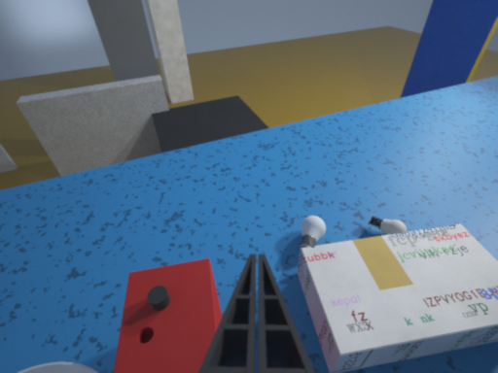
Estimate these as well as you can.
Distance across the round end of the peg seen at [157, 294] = 1cm
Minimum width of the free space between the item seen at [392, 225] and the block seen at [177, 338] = 17cm
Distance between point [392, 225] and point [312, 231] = 8cm
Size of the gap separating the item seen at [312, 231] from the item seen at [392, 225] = 5cm
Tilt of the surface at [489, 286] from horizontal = 0 deg
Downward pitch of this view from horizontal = 41 deg
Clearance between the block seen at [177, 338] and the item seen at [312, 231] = 9cm
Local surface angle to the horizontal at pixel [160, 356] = 0 deg
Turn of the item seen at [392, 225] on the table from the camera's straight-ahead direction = 53 deg
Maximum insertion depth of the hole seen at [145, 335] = 1cm
